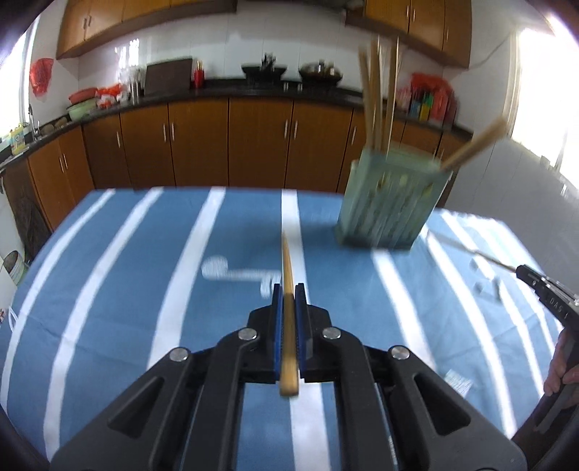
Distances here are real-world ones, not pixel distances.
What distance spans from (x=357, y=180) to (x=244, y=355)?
0.24m

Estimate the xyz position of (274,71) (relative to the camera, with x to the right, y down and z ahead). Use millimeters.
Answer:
(-89, -1036, 1113)

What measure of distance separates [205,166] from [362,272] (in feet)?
4.29

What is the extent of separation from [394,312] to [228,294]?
0.19m

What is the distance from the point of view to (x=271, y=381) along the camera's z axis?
6.5cm

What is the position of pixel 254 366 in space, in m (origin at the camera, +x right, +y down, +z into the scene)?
(-0.012, 0.044, 0.066)

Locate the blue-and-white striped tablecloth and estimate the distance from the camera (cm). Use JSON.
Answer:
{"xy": [144, 272], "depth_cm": 23.2}

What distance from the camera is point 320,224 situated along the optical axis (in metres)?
0.35

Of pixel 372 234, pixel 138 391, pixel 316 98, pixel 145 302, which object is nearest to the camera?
pixel 138 391

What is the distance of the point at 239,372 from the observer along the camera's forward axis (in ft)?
0.20

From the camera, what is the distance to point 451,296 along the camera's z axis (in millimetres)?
252

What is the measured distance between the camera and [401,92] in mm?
1487

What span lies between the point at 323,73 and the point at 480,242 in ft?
4.41

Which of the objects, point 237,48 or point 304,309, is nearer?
point 304,309

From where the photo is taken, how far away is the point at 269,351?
0.240 feet

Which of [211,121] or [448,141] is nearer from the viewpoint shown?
[211,121]

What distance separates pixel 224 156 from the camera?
1.28 metres

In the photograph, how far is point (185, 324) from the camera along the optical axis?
19.3 cm
